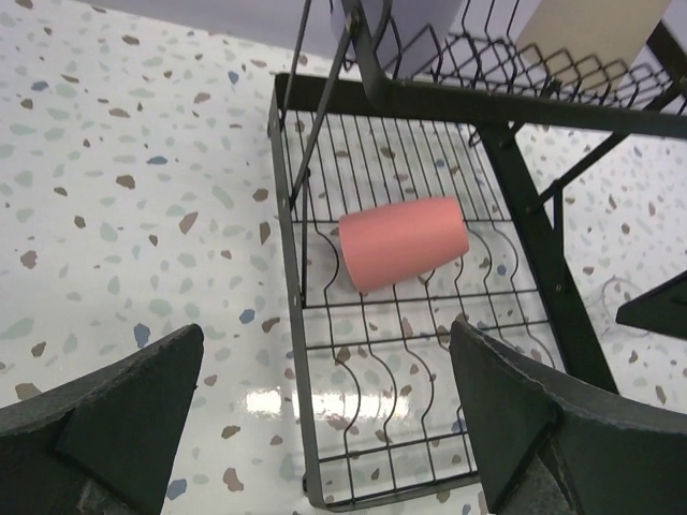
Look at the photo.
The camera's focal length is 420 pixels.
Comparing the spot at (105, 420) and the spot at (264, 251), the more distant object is the spot at (264, 251).
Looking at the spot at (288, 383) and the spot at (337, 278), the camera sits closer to the spot at (288, 383).
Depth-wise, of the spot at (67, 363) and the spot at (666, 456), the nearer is the spot at (666, 456).
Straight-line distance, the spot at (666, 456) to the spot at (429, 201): 33.5 cm.
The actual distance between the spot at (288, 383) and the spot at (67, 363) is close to 17.6 cm.
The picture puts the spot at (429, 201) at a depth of 37.3 cm.
